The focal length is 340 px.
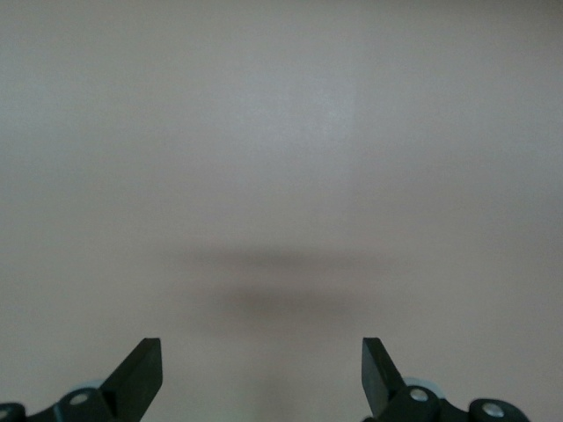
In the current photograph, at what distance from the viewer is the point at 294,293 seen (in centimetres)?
60.2

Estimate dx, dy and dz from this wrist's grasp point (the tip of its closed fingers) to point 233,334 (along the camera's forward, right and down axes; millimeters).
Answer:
(451, -81, 154)

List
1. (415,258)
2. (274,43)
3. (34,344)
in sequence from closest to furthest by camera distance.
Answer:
1. (274,43)
2. (415,258)
3. (34,344)

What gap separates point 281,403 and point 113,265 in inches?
15.77

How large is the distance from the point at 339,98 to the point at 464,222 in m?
0.298

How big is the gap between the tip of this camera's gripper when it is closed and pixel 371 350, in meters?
0.054

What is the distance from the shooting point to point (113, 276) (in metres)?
0.610

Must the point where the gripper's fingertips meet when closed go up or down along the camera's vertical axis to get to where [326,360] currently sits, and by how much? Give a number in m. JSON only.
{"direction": "down", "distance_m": 0.203}

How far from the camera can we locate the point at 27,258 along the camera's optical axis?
0.611 metres

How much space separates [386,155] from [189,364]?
51.4 cm

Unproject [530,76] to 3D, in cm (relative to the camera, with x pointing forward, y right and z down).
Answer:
(54.3, 39.7, -22.3)

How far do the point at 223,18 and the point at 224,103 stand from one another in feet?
0.442

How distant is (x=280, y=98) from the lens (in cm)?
56.2

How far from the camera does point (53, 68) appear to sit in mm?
568

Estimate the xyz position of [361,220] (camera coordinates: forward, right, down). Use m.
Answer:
(0.582, 0.133, 0.009)

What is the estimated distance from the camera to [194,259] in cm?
60.1

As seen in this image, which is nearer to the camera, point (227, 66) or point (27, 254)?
point (227, 66)

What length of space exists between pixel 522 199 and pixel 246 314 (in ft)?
1.683

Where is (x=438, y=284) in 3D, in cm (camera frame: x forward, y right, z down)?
(59.1, 26.9, 12.1)

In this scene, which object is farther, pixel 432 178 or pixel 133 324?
pixel 133 324

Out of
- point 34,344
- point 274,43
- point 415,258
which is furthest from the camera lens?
point 34,344

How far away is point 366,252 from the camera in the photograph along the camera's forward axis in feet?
1.932

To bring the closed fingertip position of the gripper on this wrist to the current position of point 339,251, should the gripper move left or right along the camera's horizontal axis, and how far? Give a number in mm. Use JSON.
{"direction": "right", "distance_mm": 105}

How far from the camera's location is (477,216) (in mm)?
575

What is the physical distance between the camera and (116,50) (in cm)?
56.0

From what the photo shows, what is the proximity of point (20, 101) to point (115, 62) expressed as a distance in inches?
7.07

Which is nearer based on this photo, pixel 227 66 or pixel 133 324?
pixel 227 66
